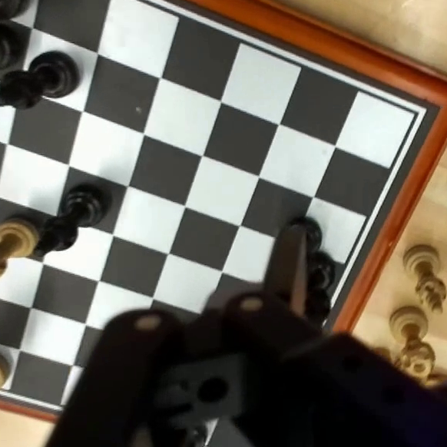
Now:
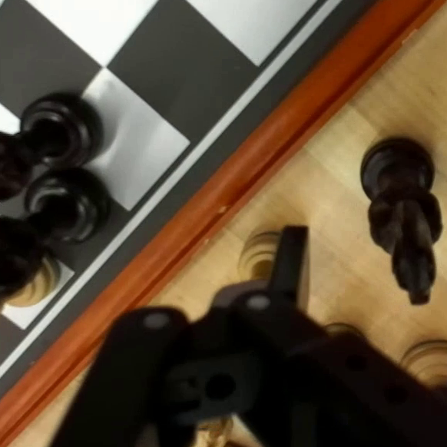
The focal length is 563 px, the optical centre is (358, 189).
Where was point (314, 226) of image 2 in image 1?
[437, 234]
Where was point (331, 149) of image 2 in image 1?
[434, 191]
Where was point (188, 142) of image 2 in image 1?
[365, 217]
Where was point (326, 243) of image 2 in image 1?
[446, 241]
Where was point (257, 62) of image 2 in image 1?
[388, 166]
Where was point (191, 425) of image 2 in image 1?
on the gripper
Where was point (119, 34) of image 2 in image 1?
[317, 179]
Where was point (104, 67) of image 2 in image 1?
[313, 197]
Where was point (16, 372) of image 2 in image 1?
hidden
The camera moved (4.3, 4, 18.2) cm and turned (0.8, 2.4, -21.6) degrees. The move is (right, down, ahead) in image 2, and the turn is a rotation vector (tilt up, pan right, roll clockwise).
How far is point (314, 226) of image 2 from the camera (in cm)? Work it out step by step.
Same point in image 1: (437, 234)
Lens distortion: small
Without the rotation = (437, 234) rotated by (-0.8, -2.4, 21.6) degrees = (390, 263)
Disparity in x = 390 - 314 = 76 px
Pixels from centre = 390 - 358 = 32 px
Depth = (focal length * move right - pixels from centre * move ahead) / disparity = (563 * 4.3 - 32 * 18.2) / 76 = (2420.9 - 582.4) / 76 = 1838.5 / 76 = 24.2 cm
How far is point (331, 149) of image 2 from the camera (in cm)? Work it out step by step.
Same point in image 1: (434, 191)
Lens distortion: small
Without the rotation = (434, 191) rotated by (-0.8, -2.4, 21.6) degrees = (403, 222)
Disparity in y = 222 - 149 = 73 px
Pixels from centre = 222 - 189 = 33 px
Depth = (focal length * move down - pixels from centre * move ahead) / disparity = (563 * 4 - 33 * 18.2) / 73 = (2252 - 600.6) / 73 = 1651.4 / 73 = 22.6 cm
